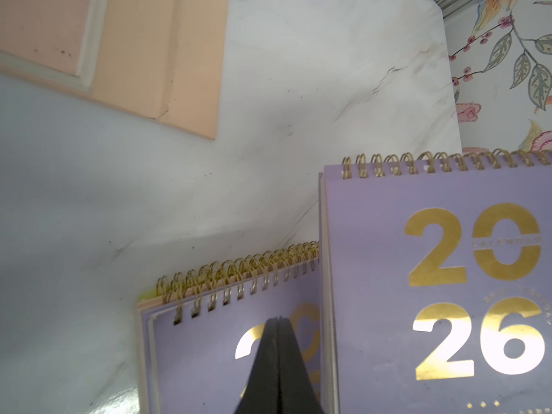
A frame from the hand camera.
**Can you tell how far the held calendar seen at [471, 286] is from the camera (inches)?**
Looks like 4 inches.

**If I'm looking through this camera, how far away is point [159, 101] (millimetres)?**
153 millimetres, roughly.

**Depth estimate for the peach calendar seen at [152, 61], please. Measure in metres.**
It's roughly 0.15 metres from the lens.

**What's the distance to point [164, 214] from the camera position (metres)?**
Estimated at 0.15 metres.

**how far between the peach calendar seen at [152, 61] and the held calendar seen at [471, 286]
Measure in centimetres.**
Best guess: 22 centimetres.

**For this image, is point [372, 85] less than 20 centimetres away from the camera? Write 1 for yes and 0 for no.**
0

